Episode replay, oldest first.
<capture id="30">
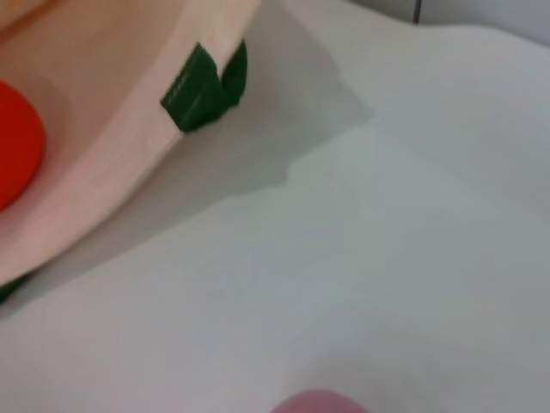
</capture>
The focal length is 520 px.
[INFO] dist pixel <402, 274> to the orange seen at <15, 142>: 220 millimeters
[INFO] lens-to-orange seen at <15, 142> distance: 287 millimeters
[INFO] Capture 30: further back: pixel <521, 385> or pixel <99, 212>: pixel <99, 212>
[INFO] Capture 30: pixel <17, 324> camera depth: 283 millimeters
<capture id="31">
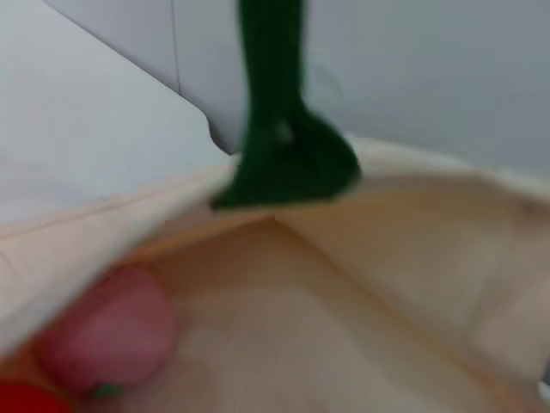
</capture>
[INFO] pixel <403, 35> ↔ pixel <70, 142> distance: 284 millimeters
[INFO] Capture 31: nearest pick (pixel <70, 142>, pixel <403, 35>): pixel <403, 35>
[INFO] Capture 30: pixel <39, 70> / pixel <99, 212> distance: 147 millimeters
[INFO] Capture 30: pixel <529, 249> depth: 267 millimeters
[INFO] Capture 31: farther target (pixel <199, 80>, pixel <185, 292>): pixel <199, 80>
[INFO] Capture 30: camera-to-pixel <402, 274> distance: 269 millimeters
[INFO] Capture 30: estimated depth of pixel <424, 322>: 256 millimeters
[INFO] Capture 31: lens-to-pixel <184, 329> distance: 301 millimeters
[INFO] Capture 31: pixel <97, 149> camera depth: 423 millimeters
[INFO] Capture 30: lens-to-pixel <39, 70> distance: 359 millimeters
